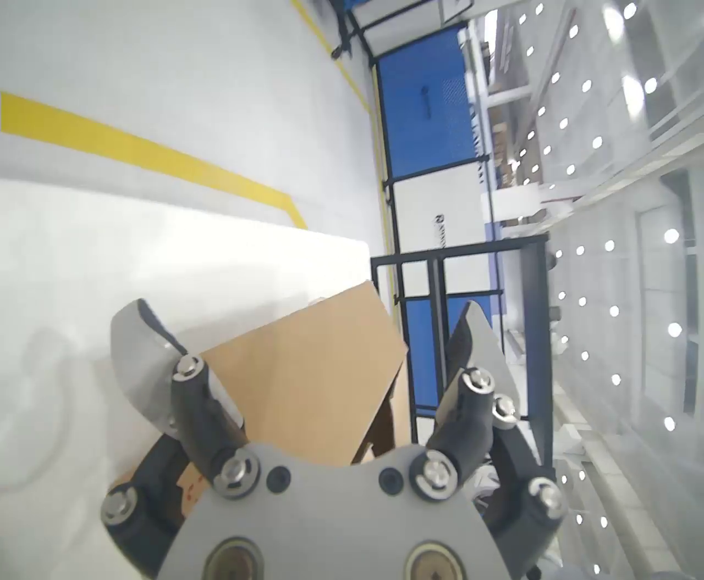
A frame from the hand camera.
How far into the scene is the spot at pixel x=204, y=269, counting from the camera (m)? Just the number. 0.27
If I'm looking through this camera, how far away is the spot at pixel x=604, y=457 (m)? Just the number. 3.61
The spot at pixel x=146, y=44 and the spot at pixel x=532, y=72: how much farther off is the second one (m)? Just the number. 2.90
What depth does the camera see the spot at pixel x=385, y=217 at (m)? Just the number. 2.96
